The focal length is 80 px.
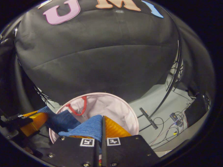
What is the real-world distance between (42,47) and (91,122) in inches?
23.54

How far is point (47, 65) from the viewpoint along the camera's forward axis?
0.402 m

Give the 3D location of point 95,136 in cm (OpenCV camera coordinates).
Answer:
(-1.5, 7.1, 6.9)

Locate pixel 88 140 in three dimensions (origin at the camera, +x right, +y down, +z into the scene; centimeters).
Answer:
(-2.1, 6.9, 5.8)

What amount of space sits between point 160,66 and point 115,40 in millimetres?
543

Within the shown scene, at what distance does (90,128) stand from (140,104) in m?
1.108

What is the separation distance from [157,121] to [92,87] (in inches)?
39.03

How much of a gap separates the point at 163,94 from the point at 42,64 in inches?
59.82

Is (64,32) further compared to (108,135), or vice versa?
(64,32)

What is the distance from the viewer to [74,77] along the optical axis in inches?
21.14

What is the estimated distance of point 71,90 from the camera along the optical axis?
0.603 meters

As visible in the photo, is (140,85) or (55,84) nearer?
(55,84)

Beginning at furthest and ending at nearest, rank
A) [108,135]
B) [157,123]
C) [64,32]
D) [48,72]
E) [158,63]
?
[157,123]
[158,63]
[48,72]
[64,32]
[108,135]

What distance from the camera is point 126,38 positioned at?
425mm

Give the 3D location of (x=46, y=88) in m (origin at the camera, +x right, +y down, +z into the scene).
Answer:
(-0.569, 0.043, 0.509)

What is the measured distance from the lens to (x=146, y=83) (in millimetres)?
809

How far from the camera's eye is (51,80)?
483mm

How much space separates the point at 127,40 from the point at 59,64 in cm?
50.5

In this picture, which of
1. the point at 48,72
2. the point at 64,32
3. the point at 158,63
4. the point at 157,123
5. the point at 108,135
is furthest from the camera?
the point at 157,123

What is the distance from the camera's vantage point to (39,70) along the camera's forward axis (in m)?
0.391

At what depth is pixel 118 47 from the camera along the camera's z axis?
1.514ft

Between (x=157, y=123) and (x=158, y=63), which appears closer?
(x=158, y=63)

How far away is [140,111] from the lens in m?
0.992
